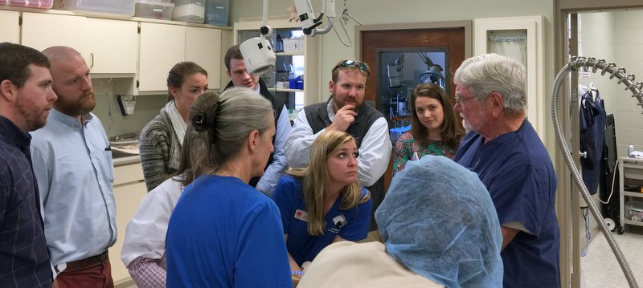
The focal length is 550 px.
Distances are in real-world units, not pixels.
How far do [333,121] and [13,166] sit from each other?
1.26 m

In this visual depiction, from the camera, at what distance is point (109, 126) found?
4.53 m

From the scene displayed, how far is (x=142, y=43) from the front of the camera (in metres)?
4.29

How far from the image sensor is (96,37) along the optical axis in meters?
3.96

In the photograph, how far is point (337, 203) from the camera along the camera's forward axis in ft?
7.32

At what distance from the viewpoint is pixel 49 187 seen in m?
1.96

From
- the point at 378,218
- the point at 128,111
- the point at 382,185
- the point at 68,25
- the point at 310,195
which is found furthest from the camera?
the point at 128,111

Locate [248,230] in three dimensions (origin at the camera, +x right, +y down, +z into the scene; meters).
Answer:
(-0.15, 0.18, 1.16)

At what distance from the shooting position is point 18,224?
61.2 inches

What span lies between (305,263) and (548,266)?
89 cm

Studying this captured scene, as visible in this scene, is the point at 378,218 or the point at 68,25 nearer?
the point at 378,218

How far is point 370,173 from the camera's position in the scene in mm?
2410

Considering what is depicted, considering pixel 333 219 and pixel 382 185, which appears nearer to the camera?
pixel 333 219

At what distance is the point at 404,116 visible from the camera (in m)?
4.20

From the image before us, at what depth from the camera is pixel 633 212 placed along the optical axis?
5.40m

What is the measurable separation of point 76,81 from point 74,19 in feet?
6.72

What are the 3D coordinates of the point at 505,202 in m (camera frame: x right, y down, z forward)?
(0.50, 0.16, 1.51)

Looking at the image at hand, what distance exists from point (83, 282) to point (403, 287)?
58.8 inches

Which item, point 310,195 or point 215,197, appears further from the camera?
point 310,195

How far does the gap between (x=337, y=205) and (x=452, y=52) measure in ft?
6.74

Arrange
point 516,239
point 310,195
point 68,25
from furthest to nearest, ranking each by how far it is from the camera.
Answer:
1. point 68,25
2. point 310,195
3. point 516,239

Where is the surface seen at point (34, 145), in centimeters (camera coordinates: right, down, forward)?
(-101, 1, 195)

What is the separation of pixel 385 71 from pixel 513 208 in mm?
2823
